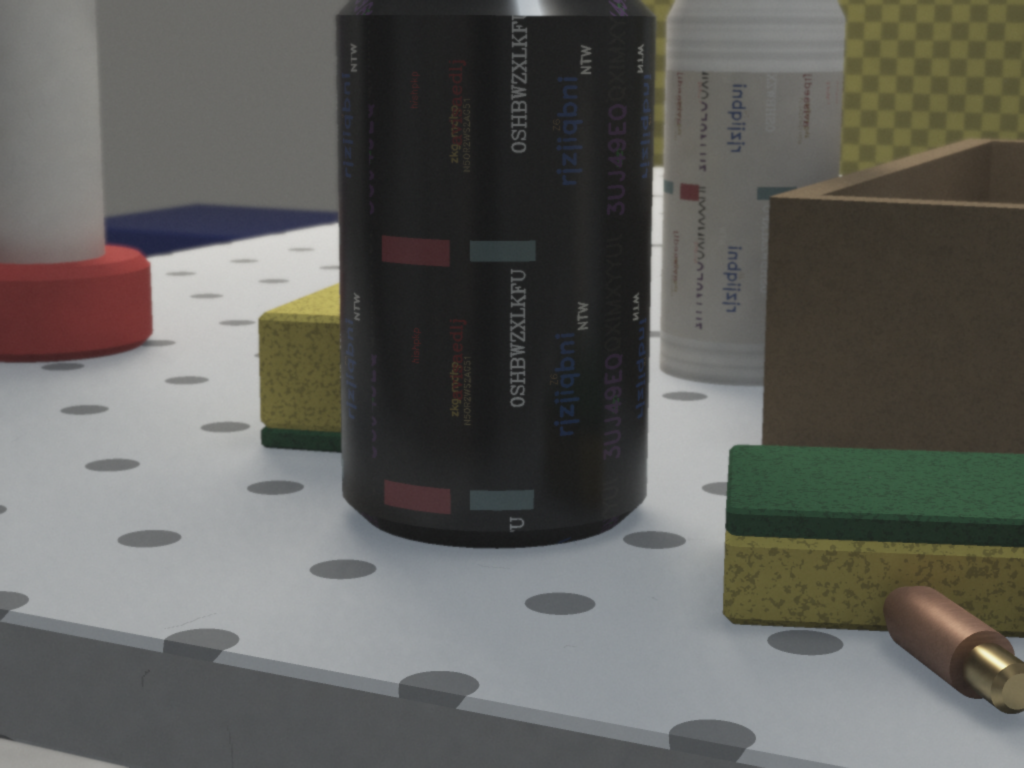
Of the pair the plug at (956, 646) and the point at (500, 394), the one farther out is the point at (500, 394).
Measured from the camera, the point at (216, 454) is 21 inches away.
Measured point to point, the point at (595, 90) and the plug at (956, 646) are 6 inches apart.
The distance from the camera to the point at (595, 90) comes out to 16 inches.
